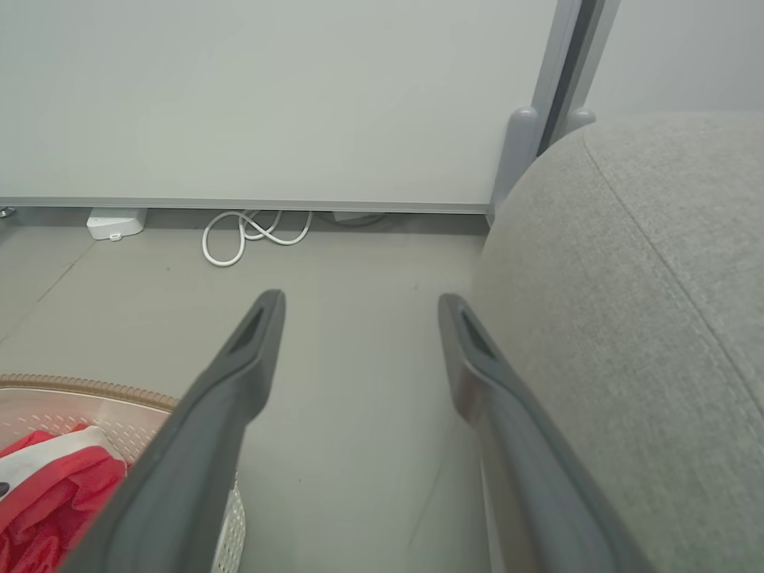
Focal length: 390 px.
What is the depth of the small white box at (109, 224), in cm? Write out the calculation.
Actual span ≈ 10.0 cm
Edges: (87, 224), (143, 225)
Span in the image = √((143 − 87)² + (225 − 224)²) = 56 px
Depth = focal length × actual span ÷ span in the image = 390 × 10.0 ÷ 56 = 69.6 cm
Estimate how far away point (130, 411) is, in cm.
33.8
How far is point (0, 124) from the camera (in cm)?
61.1
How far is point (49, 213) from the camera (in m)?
0.81
